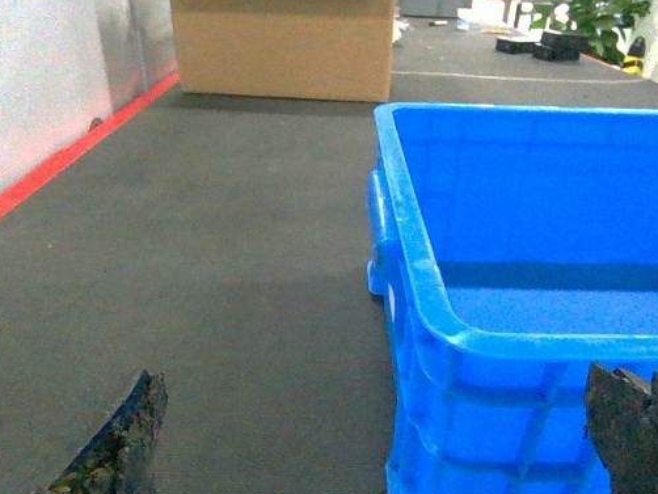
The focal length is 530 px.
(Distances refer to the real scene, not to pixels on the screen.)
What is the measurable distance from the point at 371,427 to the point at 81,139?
2.546ft

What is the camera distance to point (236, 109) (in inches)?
42.64

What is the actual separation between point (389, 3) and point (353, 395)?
876mm

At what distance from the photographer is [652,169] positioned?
0.49 m

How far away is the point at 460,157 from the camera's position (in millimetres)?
483

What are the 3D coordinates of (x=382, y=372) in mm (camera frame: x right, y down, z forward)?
(41, 99, 410)

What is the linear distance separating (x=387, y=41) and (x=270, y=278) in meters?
0.74

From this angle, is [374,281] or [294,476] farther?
[374,281]

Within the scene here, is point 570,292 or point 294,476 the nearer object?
point 294,476

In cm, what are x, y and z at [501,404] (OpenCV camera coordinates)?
(6.8, 6.3, 20.7)

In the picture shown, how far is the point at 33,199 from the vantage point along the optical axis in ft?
2.26

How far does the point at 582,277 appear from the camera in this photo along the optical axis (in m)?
0.52

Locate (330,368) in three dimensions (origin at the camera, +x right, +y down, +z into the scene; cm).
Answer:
(0.1, 9.6, 41.4)

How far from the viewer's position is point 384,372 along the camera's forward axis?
1.344 feet

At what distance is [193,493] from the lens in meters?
0.32

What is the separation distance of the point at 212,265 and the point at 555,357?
41.7 centimetres

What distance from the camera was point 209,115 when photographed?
1.04 metres

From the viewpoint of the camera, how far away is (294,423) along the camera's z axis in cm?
36.4

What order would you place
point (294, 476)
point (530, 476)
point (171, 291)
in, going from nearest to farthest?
1. point (530, 476)
2. point (294, 476)
3. point (171, 291)

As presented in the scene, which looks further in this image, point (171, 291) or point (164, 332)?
point (171, 291)

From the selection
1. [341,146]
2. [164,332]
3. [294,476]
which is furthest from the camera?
[341,146]

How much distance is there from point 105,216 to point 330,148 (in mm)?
386
